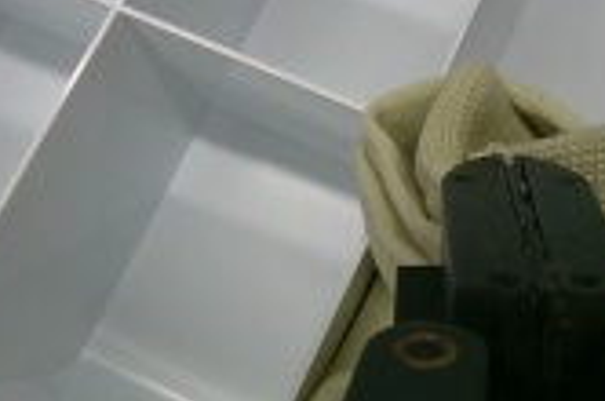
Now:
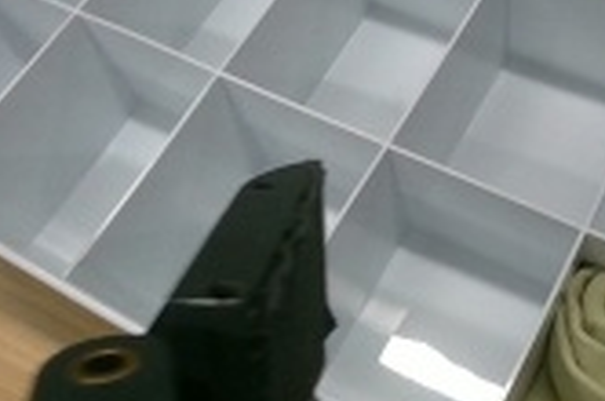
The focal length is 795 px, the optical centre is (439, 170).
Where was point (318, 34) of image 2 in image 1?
out of view
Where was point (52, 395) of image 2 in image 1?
on the gripper
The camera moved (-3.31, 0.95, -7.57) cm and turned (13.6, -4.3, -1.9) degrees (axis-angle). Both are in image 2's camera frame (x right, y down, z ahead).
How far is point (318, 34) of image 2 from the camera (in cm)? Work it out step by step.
Same point in image 1: out of view, so can't triangulate
Depth ≈ 29.2 cm
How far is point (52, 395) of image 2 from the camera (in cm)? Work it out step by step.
Same point in image 1: it moves with the camera, so can't triangulate
Depth ≈ 6.4 cm
